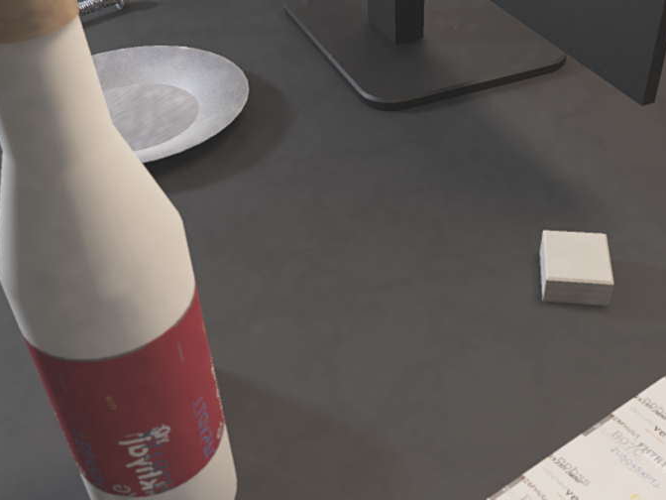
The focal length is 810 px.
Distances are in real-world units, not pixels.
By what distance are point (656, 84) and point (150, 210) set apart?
0.967 feet

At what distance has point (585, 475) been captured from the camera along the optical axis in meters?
0.345

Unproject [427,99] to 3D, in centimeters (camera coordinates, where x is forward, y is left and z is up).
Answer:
(58.7, -6.8, 10.8)

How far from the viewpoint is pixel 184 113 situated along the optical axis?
23.31 inches

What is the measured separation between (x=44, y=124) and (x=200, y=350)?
0.102 m

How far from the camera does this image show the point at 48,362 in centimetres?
25.9

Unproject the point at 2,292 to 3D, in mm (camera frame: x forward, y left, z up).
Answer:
(455, 187, -24)

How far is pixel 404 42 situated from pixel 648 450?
0.397 m

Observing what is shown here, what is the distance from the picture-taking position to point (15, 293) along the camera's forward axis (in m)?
0.243

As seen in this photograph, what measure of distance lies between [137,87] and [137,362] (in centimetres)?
41.2

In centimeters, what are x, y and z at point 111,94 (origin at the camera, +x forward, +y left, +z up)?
(62.1, 17.1, 11.9)

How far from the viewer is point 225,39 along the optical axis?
0.696m

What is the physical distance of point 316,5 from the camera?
0.715 m

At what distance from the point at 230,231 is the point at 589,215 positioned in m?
0.213

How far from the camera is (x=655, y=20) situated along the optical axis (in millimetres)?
402

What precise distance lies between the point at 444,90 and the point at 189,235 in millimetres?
223

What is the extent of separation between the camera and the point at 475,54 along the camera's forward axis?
0.627 m

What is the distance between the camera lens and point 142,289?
0.803ft
